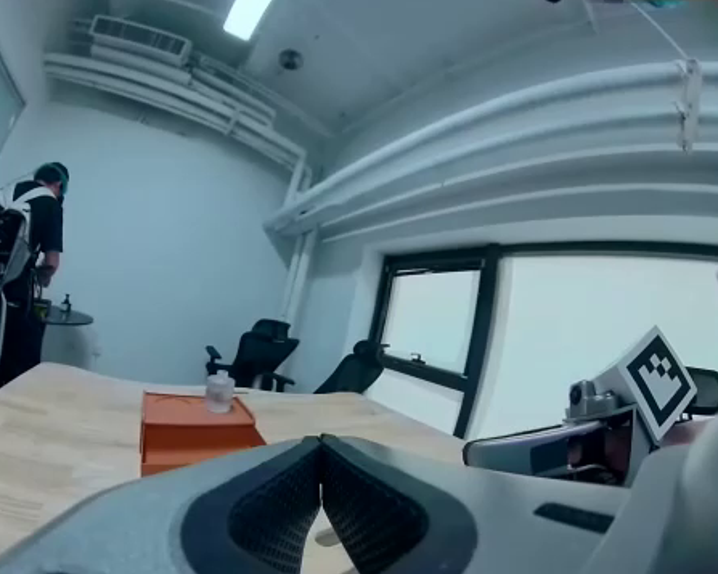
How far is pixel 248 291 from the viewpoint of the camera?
7.607ft

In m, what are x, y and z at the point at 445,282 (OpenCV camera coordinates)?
(0.634, -0.041, 1.789)

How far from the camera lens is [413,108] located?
1.96 meters

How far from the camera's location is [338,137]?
268.8cm

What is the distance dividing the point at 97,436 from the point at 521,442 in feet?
2.11

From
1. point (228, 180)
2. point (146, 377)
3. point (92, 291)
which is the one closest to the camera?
point (92, 291)

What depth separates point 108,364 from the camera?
1344 mm

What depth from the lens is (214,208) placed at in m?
2.10

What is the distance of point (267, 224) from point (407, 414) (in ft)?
7.26

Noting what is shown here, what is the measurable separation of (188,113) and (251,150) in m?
0.80

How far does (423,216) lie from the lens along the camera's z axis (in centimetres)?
168.9

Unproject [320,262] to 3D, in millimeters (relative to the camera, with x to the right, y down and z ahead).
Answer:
(-383, -249, 2443)

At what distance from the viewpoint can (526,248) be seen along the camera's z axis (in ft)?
4.64

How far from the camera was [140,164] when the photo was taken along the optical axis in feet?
5.22

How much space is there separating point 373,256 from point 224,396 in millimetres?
1782

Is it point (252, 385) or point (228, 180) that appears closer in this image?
point (252, 385)

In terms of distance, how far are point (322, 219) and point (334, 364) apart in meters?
1.25

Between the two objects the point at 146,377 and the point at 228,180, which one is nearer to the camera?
the point at 146,377

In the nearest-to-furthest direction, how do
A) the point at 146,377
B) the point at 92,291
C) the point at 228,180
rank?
1. the point at 92,291
2. the point at 146,377
3. the point at 228,180

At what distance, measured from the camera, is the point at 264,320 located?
167.5 centimetres

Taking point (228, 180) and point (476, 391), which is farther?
point (228, 180)

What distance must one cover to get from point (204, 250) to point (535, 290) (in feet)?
8.61

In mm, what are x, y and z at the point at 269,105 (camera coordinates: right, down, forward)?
(-859, -1970, 2197)
